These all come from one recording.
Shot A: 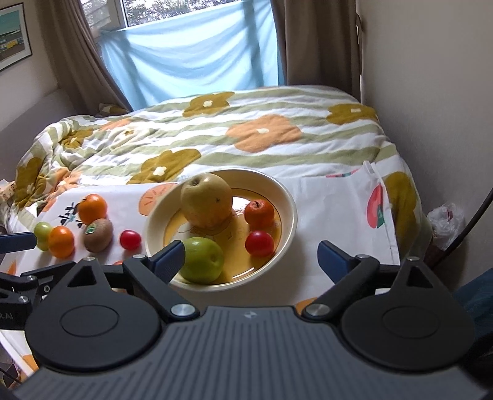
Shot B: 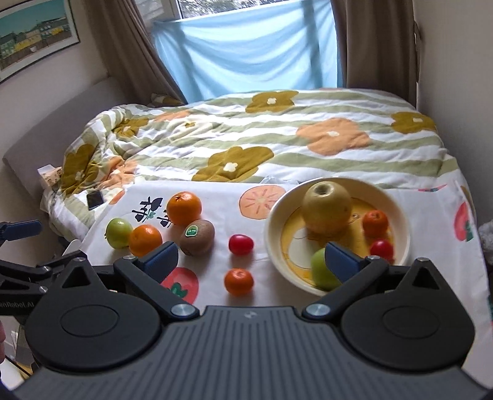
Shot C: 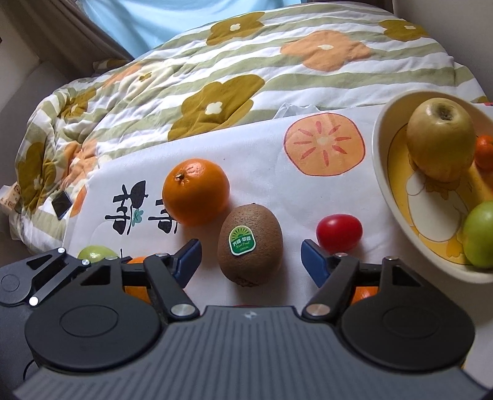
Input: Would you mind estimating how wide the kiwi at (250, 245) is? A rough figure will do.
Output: About 47 mm.
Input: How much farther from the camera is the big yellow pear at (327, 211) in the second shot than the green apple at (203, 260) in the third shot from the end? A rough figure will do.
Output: 55 mm.
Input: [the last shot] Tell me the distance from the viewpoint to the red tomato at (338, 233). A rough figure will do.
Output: About 154 mm.
